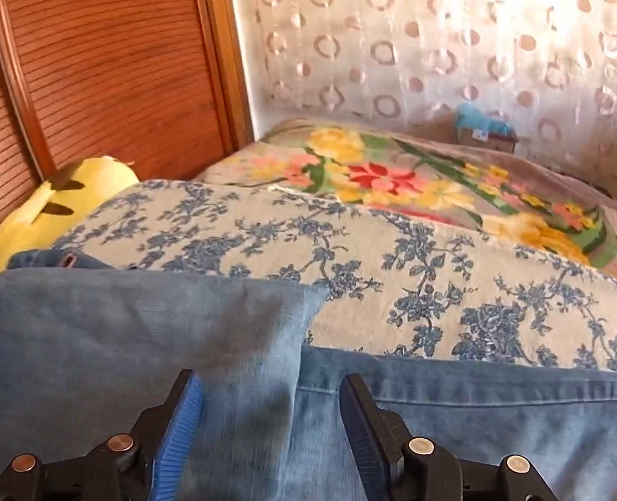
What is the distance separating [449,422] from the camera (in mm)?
140

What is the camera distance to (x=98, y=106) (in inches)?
27.73

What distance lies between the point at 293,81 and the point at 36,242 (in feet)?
6.008

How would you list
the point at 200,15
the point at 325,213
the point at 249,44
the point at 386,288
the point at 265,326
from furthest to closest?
the point at 249,44 > the point at 200,15 > the point at 325,213 > the point at 386,288 > the point at 265,326

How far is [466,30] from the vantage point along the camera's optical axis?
1.354 meters

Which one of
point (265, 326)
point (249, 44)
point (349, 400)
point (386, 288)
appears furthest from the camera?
point (249, 44)

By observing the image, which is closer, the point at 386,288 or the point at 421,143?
the point at 386,288

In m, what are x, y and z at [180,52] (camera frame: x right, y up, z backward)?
(-0.382, 0.650, -0.909)

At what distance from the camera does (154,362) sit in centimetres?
13.8

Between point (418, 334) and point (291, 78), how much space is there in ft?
6.769

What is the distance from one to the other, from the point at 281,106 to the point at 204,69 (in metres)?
1.111

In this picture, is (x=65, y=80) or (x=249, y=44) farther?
(x=249, y=44)

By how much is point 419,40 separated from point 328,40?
0.509 meters

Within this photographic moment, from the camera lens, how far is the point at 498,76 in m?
1.427

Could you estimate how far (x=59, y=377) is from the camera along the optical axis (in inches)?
5.42

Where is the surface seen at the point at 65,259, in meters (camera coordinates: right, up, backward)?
(-0.161, -0.002, -0.187)

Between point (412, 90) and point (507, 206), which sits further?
point (412, 90)

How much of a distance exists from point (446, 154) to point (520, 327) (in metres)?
1.013

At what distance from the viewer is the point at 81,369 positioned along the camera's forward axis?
5.52 inches

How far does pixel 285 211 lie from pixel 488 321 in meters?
0.199

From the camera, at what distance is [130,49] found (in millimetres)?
738

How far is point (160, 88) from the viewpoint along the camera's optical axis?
882mm

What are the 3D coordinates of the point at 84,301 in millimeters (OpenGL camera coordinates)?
(-125, -26, -160)
